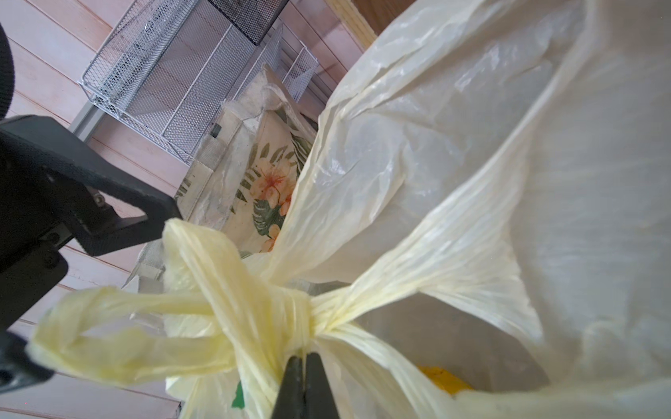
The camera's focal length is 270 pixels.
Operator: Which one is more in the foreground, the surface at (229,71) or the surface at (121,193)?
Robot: The surface at (121,193).
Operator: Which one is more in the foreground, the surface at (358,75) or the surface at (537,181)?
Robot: The surface at (537,181).
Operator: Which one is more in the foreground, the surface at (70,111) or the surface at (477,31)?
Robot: The surface at (477,31).
